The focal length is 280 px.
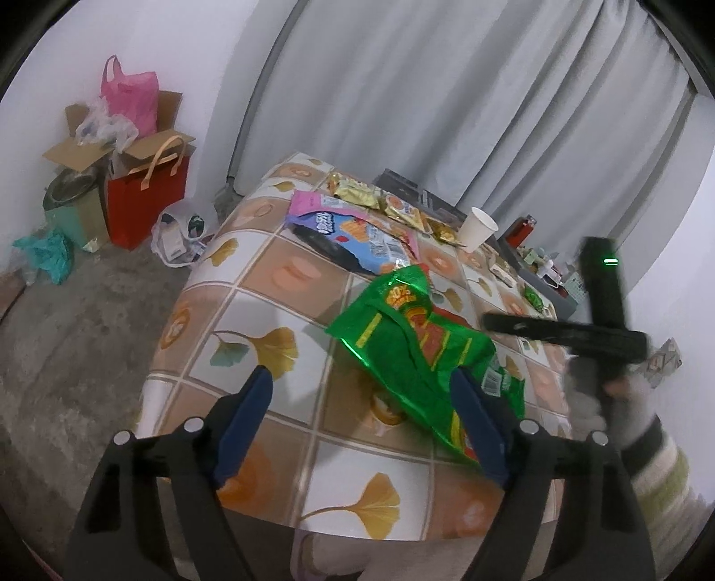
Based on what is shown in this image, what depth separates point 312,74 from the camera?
839 millimetres

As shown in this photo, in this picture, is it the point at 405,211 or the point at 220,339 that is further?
the point at 405,211

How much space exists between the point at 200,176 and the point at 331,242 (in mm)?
971

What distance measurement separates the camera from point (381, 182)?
86.0 centimetres

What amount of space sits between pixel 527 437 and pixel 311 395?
0.167 meters

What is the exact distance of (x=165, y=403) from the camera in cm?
15.1

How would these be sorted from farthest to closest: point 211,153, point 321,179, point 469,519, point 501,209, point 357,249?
1. point 501,209
2. point 211,153
3. point 321,179
4. point 357,249
5. point 469,519

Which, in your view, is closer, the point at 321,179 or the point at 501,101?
the point at 321,179

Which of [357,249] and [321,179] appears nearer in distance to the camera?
[357,249]

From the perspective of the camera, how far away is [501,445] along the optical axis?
6.6cm

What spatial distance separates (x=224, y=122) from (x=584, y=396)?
127.9 cm

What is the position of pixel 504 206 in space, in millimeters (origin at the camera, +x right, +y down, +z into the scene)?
(725, -462, 1150)

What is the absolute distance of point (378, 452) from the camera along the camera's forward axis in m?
0.191

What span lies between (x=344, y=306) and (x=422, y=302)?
0.279 ft

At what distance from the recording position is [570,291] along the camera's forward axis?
1166mm

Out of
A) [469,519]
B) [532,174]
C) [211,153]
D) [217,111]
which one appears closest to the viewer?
[469,519]

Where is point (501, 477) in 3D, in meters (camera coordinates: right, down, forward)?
(0.042, 0.051, 0.060)

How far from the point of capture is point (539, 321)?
195 millimetres

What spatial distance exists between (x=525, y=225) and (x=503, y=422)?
1412mm

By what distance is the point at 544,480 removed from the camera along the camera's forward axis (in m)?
0.047

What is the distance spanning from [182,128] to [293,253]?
95.8 cm

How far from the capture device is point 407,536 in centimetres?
14.7

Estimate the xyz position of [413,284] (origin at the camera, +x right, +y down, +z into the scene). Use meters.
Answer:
(0.060, -0.018, 0.286)
